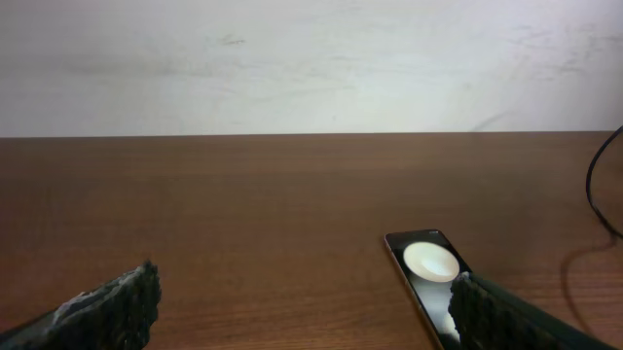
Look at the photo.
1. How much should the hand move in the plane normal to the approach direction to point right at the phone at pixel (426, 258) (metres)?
right: 0.122 / down: 0.153
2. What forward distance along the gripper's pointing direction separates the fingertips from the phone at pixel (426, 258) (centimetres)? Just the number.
19.1
